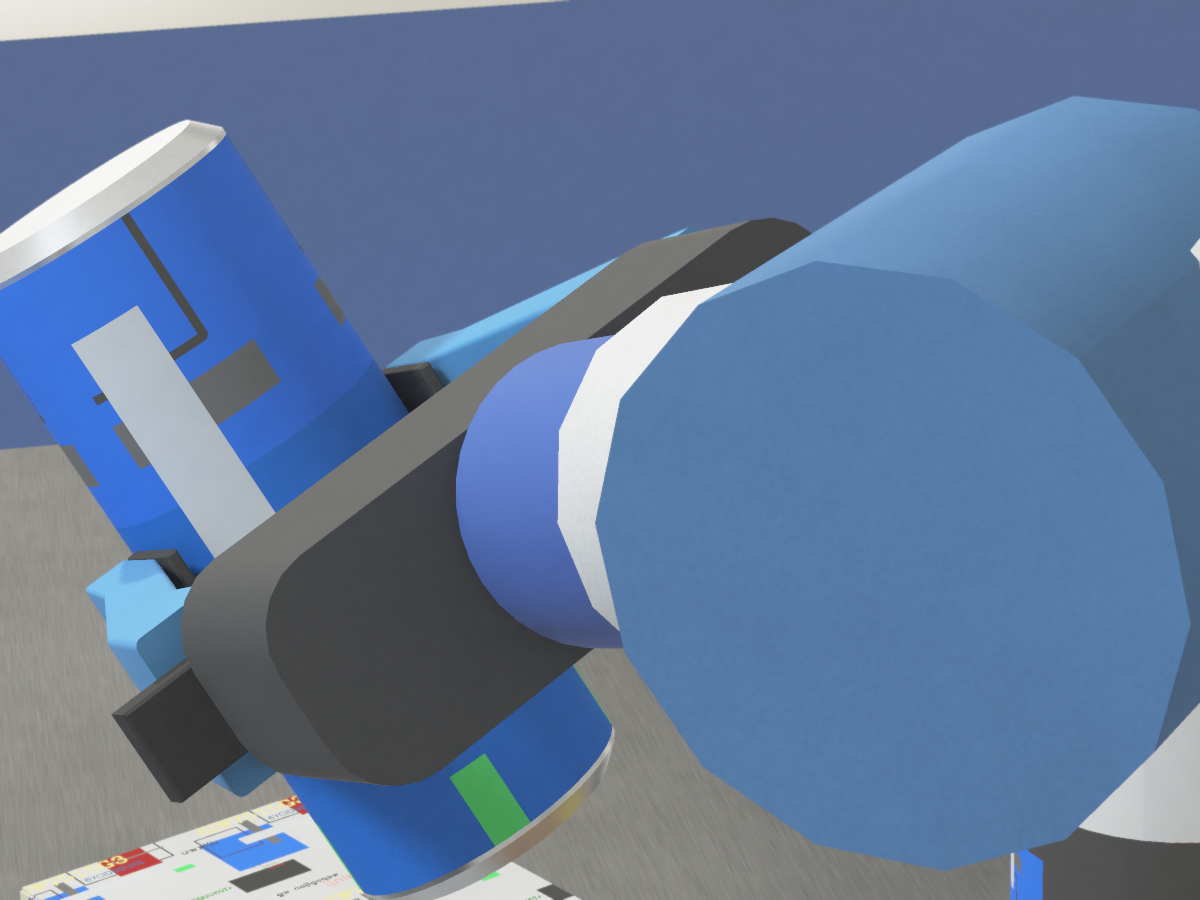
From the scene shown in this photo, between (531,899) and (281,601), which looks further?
(531,899)

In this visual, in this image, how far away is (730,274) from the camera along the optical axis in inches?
22.04

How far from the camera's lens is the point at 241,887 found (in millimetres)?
1309

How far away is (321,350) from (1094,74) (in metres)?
4.465

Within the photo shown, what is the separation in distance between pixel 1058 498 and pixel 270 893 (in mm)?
932

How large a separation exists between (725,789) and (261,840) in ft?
0.604

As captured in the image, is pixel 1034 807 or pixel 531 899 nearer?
pixel 1034 807

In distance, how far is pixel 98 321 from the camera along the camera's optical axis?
24.54 inches

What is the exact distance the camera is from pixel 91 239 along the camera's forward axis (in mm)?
620

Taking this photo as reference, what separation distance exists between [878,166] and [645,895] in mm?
3336

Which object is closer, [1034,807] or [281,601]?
[1034,807]

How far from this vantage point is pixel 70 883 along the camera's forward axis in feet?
4.317

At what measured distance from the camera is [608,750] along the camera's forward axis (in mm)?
661

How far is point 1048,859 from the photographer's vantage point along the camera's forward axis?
1.034 m

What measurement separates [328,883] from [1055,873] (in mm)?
354

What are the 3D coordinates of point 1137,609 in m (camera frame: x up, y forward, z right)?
(-0.017, 0.398, 0.056)

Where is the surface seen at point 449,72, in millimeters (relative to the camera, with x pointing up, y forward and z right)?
(510, 5131, -203)

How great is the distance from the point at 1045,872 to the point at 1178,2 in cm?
448.3

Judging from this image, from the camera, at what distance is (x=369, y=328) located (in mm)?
4065

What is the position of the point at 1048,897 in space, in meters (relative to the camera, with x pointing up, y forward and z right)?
(-0.122, 1.038, 0.123)

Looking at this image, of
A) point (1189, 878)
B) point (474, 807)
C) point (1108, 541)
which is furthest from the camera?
point (1189, 878)

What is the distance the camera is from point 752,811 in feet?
4.601

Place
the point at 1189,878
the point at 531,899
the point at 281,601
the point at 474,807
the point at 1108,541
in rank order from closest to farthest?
the point at 1108,541, the point at 281,601, the point at 474,807, the point at 1189,878, the point at 531,899
